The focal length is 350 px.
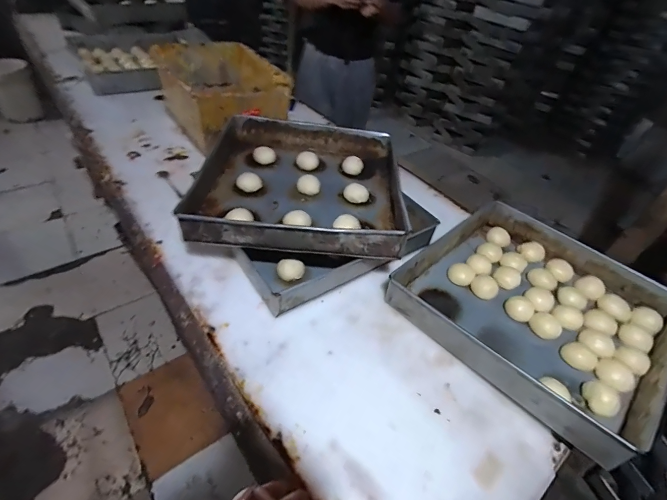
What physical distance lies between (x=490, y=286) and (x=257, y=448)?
519mm

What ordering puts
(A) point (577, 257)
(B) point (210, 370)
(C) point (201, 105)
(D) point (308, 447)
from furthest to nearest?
(C) point (201, 105), (A) point (577, 257), (B) point (210, 370), (D) point (308, 447)

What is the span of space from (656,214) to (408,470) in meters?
1.241

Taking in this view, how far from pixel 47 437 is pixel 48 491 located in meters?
0.174

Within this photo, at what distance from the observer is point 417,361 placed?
596 millimetres

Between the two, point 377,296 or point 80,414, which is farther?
point 80,414

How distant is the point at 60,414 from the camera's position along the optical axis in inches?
50.98

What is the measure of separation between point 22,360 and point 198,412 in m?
0.753

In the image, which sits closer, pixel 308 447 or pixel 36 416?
pixel 308 447

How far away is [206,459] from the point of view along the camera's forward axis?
4.085 ft

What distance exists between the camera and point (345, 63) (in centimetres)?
161.5

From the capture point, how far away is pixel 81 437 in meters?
1.240

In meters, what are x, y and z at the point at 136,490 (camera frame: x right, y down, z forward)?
(-0.650, 0.795, 1.165)

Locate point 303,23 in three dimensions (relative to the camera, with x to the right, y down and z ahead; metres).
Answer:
(-0.145, -1.117, 1.740)

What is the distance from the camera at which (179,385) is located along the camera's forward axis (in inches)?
54.87

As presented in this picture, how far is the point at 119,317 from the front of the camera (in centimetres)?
156.5

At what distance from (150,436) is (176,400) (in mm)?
137

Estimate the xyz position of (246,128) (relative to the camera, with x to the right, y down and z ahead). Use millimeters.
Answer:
(-212, -299, 866)

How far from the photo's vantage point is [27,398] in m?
1.313

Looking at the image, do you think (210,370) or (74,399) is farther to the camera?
(74,399)

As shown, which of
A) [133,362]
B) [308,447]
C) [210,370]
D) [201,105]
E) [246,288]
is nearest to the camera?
[308,447]

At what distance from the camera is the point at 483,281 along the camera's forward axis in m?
0.721

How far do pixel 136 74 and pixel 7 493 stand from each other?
1415 millimetres
